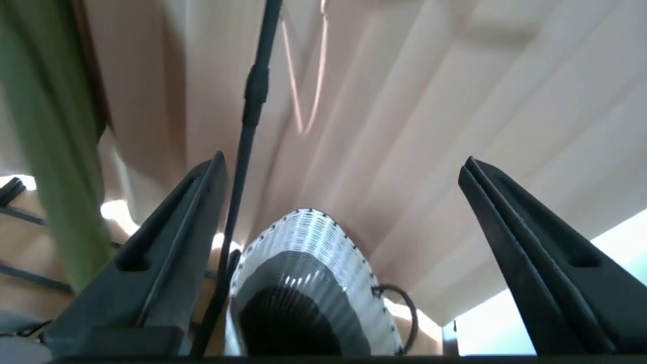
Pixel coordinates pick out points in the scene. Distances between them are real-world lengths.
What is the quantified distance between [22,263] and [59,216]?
25.83 inches

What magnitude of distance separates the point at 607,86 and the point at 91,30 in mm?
916

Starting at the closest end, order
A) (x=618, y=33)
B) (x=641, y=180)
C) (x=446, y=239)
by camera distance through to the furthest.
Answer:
(x=618, y=33), (x=641, y=180), (x=446, y=239)

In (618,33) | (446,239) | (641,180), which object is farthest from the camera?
(446,239)

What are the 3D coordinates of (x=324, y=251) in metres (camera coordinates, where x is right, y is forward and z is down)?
(0.006, 0.827, 0.171)

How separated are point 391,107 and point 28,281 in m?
1.03

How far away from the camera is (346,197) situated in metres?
0.84

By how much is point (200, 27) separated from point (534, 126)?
2.131ft

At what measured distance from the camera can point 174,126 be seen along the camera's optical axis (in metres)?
0.76

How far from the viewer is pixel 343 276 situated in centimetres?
80.4

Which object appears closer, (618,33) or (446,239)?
(618,33)

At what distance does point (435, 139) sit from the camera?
68.6 cm

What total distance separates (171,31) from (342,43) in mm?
320

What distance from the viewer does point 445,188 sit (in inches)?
30.43

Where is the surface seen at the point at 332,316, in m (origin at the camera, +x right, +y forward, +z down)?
(0.027, 0.839, 0.343)

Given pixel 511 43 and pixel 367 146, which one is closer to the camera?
pixel 511 43

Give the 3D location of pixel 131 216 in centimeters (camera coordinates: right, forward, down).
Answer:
(-60.3, 103.2, 10.6)

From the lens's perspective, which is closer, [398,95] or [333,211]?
[398,95]

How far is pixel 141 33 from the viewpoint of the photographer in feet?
2.00

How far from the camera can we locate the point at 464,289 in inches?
40.72

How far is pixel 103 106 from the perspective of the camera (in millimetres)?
727

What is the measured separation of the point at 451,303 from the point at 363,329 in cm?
49.8

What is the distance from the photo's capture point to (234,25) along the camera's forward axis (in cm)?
57.2
